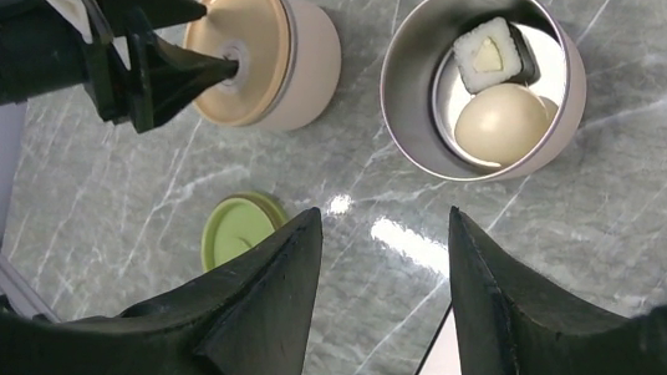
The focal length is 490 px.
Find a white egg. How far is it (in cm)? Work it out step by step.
Position in the image: (505, 120)
Edge pixels: (471, 154), (533, 93)
Size in pixels = √((533 - 471)² + (154 - 93)²) = 87 px
Physical size ≈ 5.2 cm
Distance = focal length × physical size / size in pixels = 490 × 5.2 / 87 = 29.3 cm
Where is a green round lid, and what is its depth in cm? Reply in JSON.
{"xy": [248, 218], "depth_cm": 44.5}
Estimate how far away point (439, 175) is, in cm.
28.8
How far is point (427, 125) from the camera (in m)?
0.343
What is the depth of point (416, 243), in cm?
36.8
